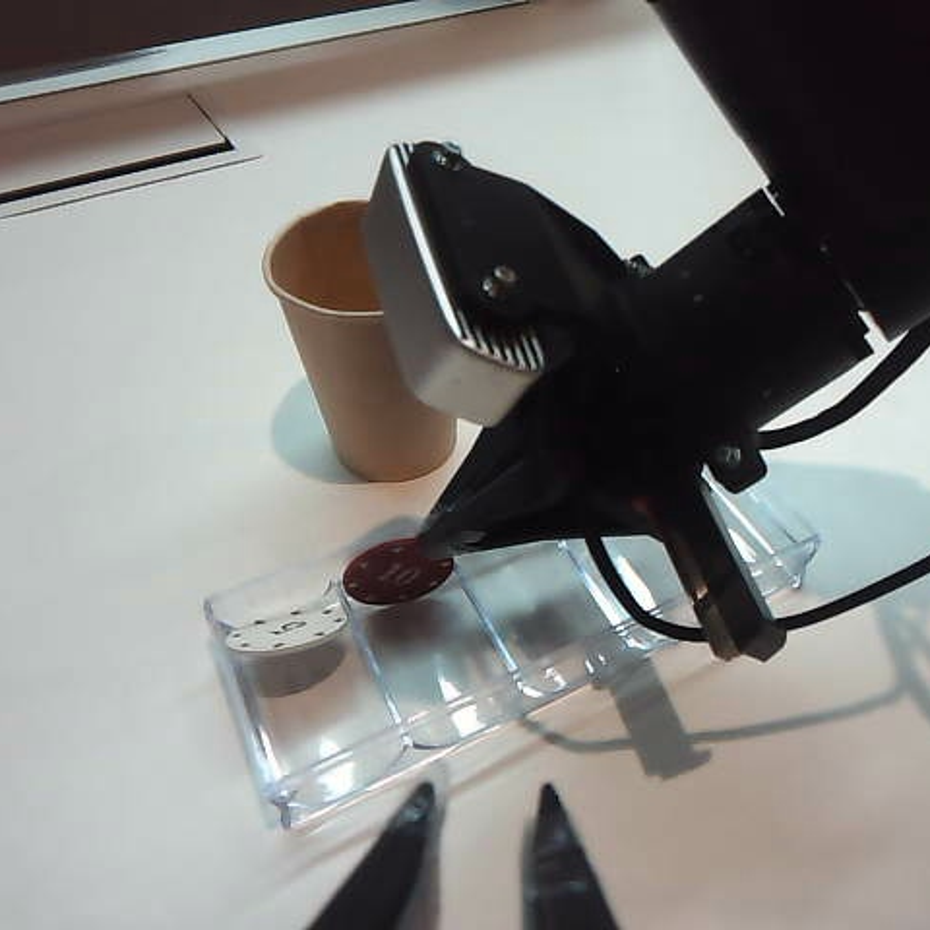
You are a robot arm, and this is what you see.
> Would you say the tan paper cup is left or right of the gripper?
left
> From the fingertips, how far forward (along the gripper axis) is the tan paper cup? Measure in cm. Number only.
21.8
